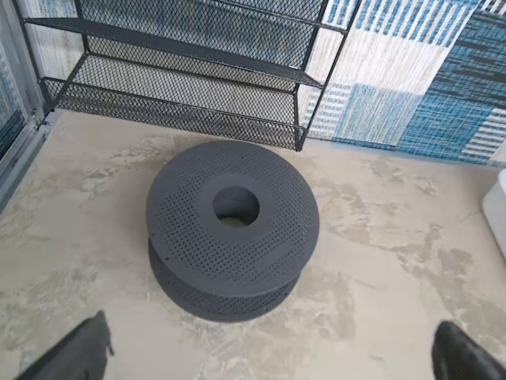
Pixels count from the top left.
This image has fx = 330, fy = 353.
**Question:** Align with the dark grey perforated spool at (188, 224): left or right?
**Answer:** Left.

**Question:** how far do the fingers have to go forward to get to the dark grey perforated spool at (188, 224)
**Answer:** 0.228 m.

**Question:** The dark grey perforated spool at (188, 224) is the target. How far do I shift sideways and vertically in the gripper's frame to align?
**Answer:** 0.084 m to the left, 0.140 m down.

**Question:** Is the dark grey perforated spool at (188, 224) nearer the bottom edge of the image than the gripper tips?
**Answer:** No.

